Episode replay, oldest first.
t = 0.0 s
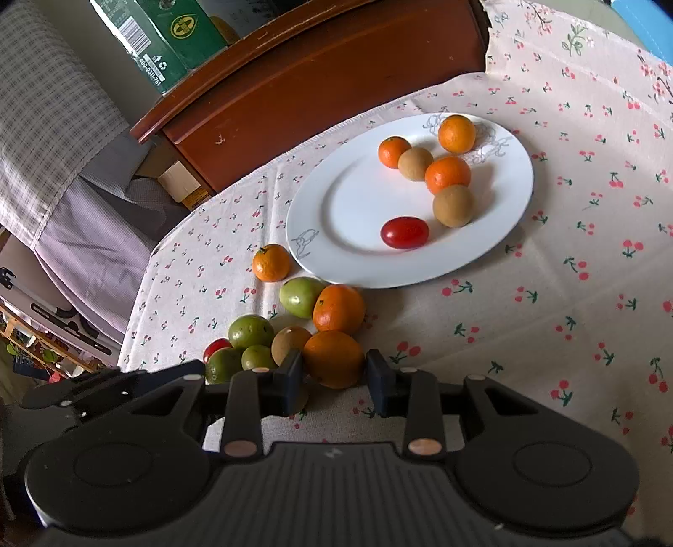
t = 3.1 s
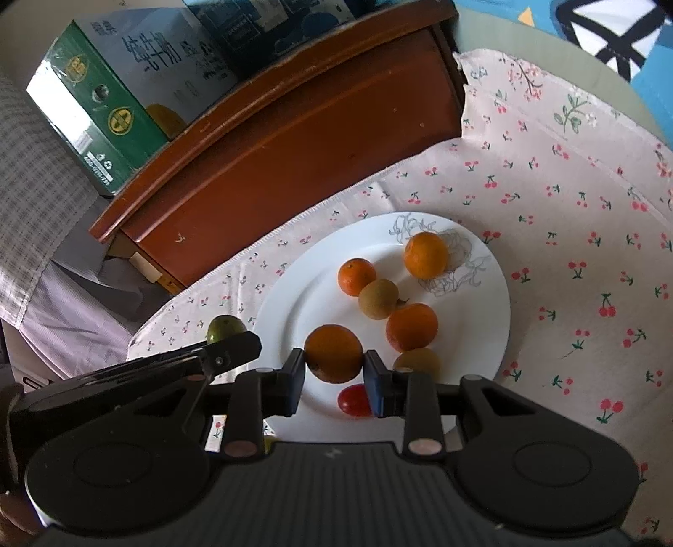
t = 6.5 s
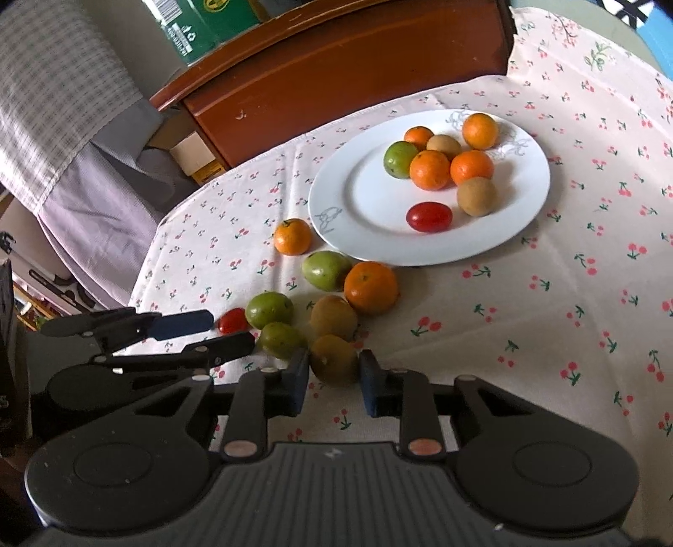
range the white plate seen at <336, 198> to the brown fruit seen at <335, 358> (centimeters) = 16
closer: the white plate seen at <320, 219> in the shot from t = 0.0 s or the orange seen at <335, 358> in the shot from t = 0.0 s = orange
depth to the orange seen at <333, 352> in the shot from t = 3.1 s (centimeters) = 14
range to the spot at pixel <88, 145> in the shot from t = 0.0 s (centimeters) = 43
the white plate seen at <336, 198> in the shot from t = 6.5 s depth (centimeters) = 26
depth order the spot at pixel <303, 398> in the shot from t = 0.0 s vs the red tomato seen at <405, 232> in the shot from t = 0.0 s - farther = red tomato seen at <405, 232> in the shot from t = 0.0 s
